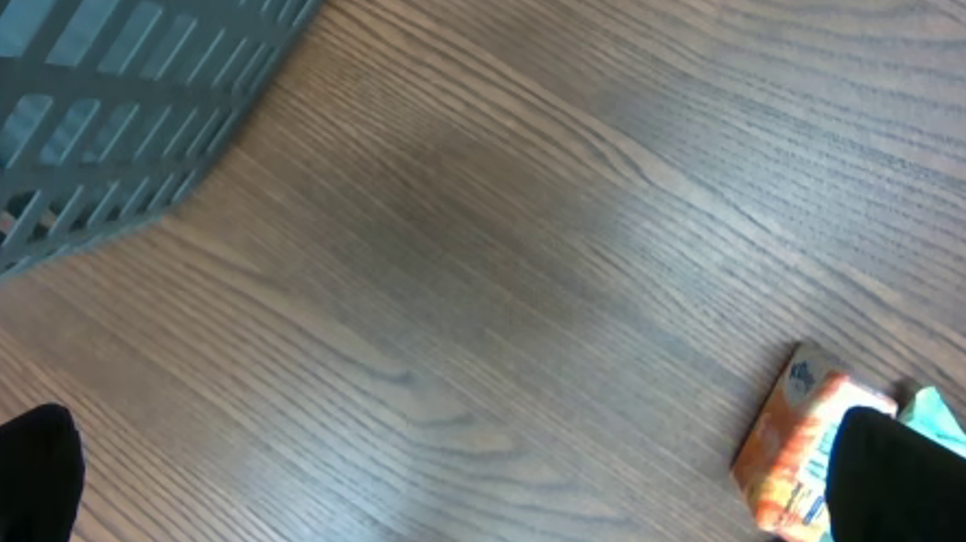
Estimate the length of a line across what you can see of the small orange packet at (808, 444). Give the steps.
Physical span: about 7.5 cm
Edges: (760, 528), (849, 375)
Apparent span = sqrt((849 - 760)^2 + (528 - 375)^2) = 177 px
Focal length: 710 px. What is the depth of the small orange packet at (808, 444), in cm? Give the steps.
Depth = focal length * physical span / apparent span = 710 * 7.5 / 177 = 30.1 cm
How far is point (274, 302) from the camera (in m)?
0.386
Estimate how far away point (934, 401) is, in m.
0.314
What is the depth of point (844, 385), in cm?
29.1
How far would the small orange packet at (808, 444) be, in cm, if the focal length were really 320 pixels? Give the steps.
Depth = focal length * physical span / apparent span = 320 * 7.5 / 177 = 13.6 cm
